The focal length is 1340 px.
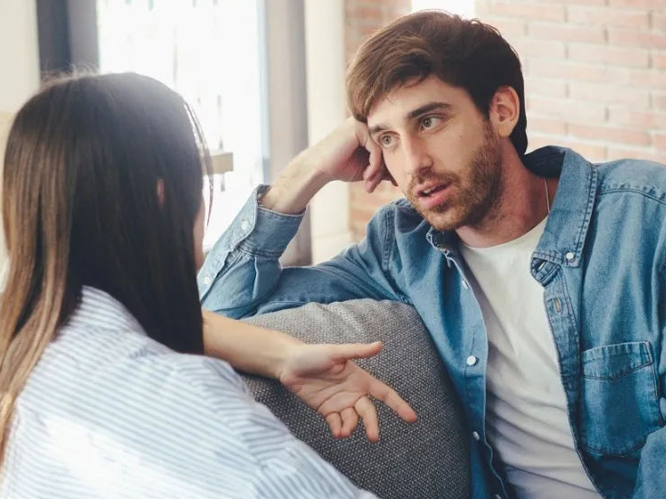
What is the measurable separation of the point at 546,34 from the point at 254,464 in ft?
12.5

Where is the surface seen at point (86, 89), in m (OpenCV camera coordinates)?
(-0.21, -0.14, 1.15)

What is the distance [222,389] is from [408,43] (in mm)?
895

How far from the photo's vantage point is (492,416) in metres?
1.82

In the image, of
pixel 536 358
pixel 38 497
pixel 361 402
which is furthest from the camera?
pixel 536 358

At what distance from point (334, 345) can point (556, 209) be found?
0.49m

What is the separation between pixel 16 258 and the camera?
3.78ft

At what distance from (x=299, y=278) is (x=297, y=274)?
0.04 ft

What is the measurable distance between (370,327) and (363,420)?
0.88 ft

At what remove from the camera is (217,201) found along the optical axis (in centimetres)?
494

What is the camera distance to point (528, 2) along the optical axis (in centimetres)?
466

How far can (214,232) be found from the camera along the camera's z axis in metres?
5.00

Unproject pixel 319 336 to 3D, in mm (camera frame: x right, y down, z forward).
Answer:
(-17, 114, 1748)

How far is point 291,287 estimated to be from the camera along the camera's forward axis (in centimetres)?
192

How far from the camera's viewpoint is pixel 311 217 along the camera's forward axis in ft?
17.0

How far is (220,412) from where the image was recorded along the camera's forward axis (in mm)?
1041

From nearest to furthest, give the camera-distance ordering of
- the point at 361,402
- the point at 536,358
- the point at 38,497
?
the point at 38,497
the point at 361,402
the point at 536,358

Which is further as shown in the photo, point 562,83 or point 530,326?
point 562,83

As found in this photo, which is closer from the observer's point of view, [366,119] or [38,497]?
[38,497]

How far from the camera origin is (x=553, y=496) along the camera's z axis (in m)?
1.76

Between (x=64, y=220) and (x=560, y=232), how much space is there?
0.84 m

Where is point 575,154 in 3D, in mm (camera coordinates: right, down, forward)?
(341, -134, 1874)
